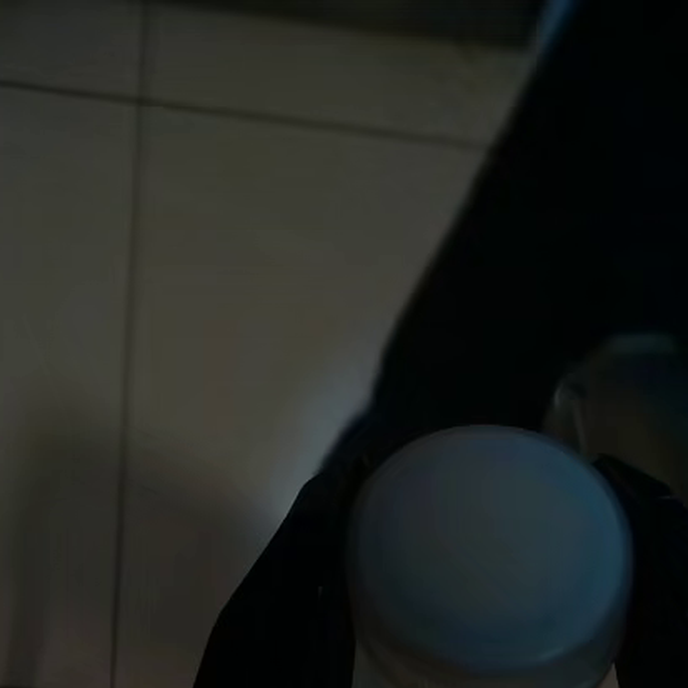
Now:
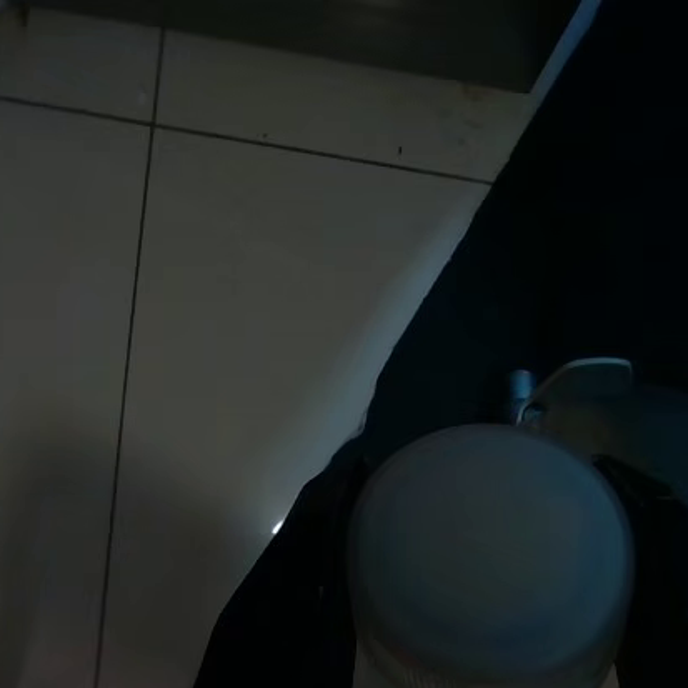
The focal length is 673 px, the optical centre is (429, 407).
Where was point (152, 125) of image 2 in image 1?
[139, 103]
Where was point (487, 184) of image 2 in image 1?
[485, 149]
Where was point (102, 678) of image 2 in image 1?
[119, 667]
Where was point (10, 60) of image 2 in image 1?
out of view
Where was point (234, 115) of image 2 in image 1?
[224, 89]
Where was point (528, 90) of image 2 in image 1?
[525, 48]
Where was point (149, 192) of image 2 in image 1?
[141, 172]
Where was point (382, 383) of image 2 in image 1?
[386, 358]
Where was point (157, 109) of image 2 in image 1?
[144, 84]
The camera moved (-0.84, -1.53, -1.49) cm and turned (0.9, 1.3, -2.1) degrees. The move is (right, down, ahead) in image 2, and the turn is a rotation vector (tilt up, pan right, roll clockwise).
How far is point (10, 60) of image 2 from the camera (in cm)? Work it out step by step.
In image 1: out of view, so can't triangulate
Depth by eye ≈ 60.6 cm
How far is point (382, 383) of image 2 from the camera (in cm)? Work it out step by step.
In image 1: (386, 358)
Lens distortion: small
With the camera's turn undone = (386, 358) rotated by (-0.9, -1.3, 2.1) degrees = (372, 367)
Disparity in y = 367 − 383 = -16 px
Pixels from centre = 367 − 407 = -40 px
Depth = (focal length × move down − pixels from centre × move ahead) ÷ disparity = (673 × (-1.53) − (-40) × (-1.49)) ÷ (-16) = (-1029.69 − 59.6) ÷ (-16) = -1089.29 ÷ (-16) = 68.1 cm
